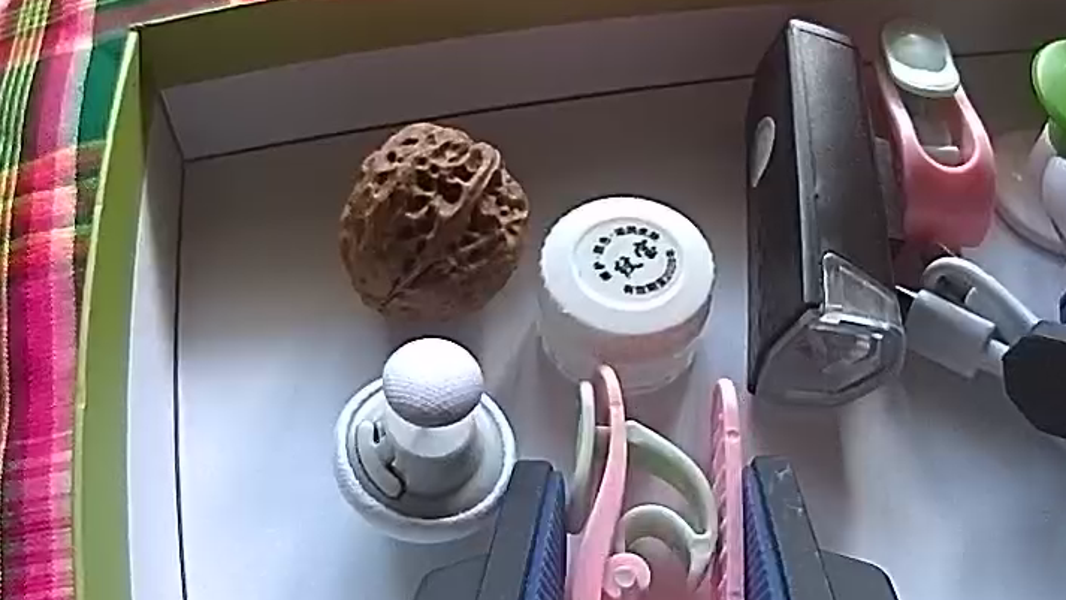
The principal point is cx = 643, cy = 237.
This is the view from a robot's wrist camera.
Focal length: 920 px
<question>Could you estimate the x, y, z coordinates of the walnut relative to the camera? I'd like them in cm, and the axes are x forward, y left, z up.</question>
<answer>[13.4, 3.2, 0.5]</answer>
